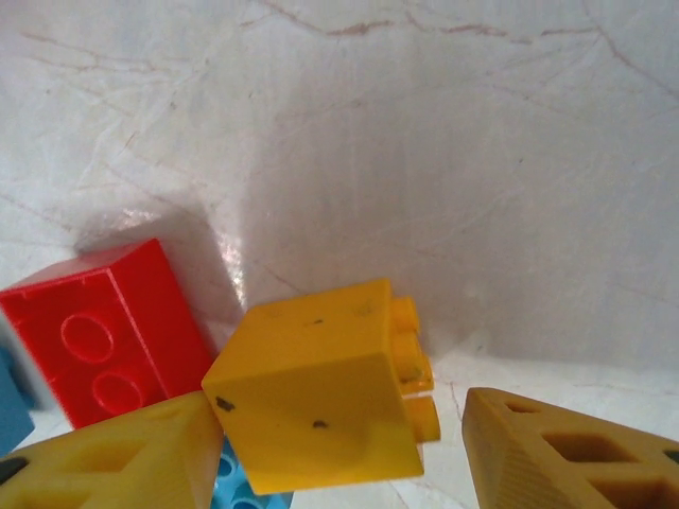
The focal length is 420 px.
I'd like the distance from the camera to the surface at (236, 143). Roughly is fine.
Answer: Close to 10cm.
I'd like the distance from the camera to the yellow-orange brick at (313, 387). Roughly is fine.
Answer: Close to 8cm.
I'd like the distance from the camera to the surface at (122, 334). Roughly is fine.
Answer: Close to 10cm.
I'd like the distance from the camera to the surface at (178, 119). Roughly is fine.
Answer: Close to 10cm.
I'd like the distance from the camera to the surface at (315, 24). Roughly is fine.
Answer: Close to 8cm.
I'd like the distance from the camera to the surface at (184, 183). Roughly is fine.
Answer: Close to 10cm.
